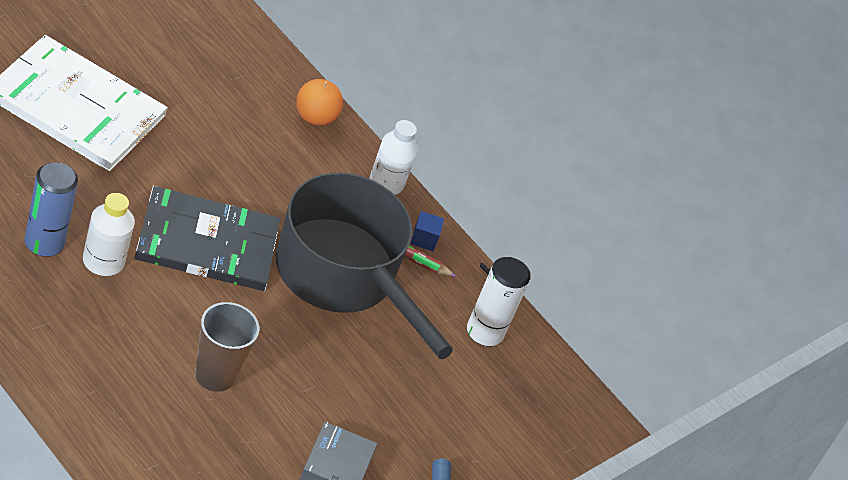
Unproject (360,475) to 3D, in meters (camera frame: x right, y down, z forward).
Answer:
(-0.079, 0.295, 2.792)

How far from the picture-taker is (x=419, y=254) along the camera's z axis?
3.07m

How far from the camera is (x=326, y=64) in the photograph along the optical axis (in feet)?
14.99

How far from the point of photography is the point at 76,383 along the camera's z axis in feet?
9.21

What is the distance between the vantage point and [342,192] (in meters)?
3.05

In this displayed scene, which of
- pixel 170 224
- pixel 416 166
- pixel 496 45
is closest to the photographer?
pixel 170 224

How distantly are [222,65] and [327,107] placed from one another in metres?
0.18

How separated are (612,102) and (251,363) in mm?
1973

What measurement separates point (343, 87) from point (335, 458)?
1836 mm

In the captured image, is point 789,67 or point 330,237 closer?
point 330,237

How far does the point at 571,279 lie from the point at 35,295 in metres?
1.67

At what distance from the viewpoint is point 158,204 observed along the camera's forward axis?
3014mm

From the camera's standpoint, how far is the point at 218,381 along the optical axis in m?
2.83

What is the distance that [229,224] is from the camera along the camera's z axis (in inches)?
119.01

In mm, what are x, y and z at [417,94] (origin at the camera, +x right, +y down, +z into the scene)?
(-13, -299, 4580)

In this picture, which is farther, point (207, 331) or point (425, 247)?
point (425, 247)

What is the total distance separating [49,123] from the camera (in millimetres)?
3059
